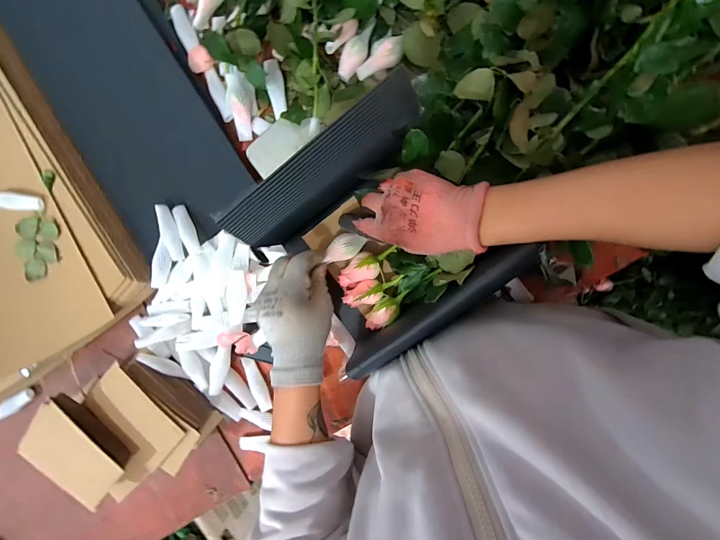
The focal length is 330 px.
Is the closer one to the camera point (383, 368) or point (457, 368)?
point (457, 368)

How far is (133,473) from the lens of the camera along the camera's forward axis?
0.509 metres

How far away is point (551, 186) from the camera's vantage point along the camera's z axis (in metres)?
0.281

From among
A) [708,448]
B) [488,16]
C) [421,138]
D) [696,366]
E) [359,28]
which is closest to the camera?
[708,448]

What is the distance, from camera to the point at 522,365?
251 millimetres

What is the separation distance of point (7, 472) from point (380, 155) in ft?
2.931

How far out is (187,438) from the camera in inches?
18.64

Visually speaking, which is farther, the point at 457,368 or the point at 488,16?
the point at 488,16

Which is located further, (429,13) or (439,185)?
(429,13)

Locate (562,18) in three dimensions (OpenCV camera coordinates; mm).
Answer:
(204, -254, 338)

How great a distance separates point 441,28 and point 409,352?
0.433 m

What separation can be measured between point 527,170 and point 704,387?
24.1 cm

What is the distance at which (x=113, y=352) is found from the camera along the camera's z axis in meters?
0.574

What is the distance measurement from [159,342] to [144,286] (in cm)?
9.4

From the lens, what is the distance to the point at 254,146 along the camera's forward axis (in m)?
0.506

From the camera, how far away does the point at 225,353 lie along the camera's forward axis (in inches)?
19.42

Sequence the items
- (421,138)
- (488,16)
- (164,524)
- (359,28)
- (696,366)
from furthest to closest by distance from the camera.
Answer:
(164,524), (359,28), (488,16), (421,138), (696,366)

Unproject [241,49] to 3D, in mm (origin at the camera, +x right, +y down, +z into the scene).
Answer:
(-159, -296, 449)

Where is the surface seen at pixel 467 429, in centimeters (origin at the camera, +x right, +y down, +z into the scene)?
(7.6, 11.4, 23.8)

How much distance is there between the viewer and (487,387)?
244 millimetres

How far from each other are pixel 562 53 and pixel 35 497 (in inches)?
42.50

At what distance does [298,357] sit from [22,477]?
2.310 ft

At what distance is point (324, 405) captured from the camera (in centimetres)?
51.3
